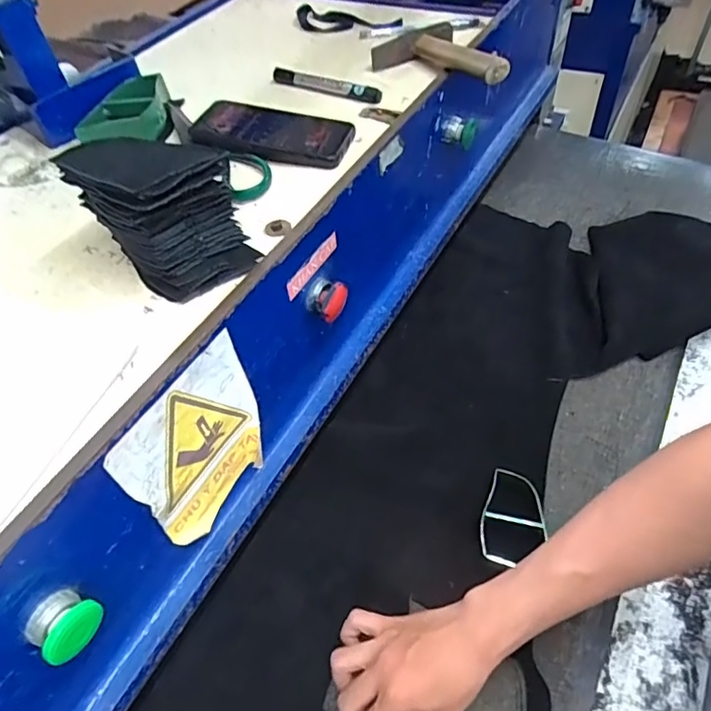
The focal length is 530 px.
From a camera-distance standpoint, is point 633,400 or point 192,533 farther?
point 633,400

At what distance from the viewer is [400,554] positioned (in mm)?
564

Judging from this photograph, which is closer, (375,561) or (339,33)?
(375,561)

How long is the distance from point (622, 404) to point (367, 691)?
0.458 m

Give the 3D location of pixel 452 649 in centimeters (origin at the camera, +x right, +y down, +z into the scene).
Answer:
(7.7, 23.2, 41.7)

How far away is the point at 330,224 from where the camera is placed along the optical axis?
488 millimetres

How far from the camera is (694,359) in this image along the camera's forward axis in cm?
73.6

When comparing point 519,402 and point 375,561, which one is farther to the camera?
point 519,402

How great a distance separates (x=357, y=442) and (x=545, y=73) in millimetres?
788

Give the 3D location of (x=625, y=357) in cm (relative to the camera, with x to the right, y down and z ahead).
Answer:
(36.3, 0.3, 70.9)

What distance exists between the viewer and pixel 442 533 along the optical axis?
0.573m

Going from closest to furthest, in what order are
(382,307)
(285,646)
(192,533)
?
1. (192,533)
2. (285,646)
3. (382,307)

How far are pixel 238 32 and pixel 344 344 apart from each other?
450 millimetres

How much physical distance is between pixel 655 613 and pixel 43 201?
745 millimetres

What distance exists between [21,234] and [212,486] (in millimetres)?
290

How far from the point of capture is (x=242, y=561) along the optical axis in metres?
0.541

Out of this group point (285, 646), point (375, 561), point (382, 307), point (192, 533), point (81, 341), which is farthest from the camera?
point (382, 307)

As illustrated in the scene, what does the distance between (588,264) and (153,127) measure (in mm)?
616

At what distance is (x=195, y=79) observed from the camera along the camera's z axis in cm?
65.8

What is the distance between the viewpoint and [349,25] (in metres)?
0.706

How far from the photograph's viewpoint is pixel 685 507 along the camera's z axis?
0.369 metres

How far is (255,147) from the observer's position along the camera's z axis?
0.514 metres

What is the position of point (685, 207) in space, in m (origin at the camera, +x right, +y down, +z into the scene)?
(0.594, -0.267, 0.947)
